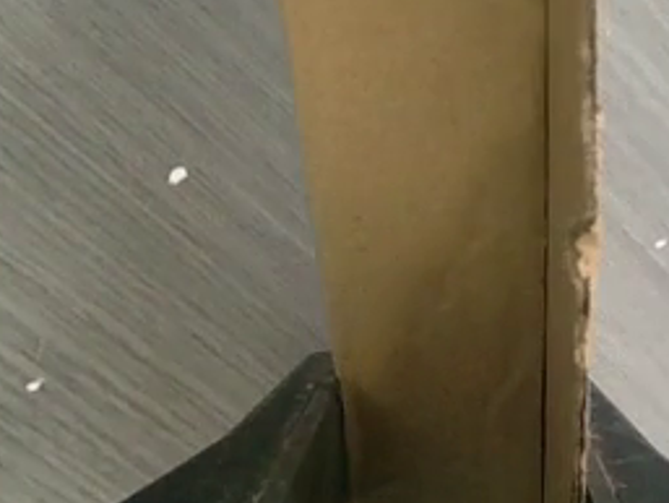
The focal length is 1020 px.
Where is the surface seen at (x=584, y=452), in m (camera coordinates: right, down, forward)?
(0.026, 0.021, 0.104)

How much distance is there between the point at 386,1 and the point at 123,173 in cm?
15.8

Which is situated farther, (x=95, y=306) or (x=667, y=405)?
(x=667, y=405)

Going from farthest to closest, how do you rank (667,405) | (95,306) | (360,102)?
(667,405)
(95,306)
(360,102)

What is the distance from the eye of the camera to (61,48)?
256mm

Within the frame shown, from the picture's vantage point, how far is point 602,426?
113 millimetres

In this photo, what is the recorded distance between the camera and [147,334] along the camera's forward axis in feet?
0.844

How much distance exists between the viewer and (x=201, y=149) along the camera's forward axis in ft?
0.885

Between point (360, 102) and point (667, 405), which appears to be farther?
point (667, 405)

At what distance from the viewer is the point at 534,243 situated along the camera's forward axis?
4.36 inches

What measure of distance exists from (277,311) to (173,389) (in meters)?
0.034

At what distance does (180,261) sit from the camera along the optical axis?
0.864ft

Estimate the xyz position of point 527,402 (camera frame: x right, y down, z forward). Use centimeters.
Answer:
(2.2, 1.7, 11.5)

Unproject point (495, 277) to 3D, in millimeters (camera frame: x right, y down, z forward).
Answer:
(18, 3, 114)

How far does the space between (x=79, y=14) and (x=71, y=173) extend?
0.130 feet

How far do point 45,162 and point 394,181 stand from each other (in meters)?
0.154

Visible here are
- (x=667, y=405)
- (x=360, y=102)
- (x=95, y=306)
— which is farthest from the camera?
(x=667, y=405)

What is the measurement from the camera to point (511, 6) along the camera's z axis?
10.7cm

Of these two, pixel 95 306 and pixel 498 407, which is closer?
pixel 498 407

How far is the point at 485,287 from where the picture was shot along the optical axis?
4.51 inches

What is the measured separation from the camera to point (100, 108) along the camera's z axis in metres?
0.259

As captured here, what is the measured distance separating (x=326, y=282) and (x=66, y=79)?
0.154m

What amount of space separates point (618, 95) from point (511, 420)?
0.250 meters
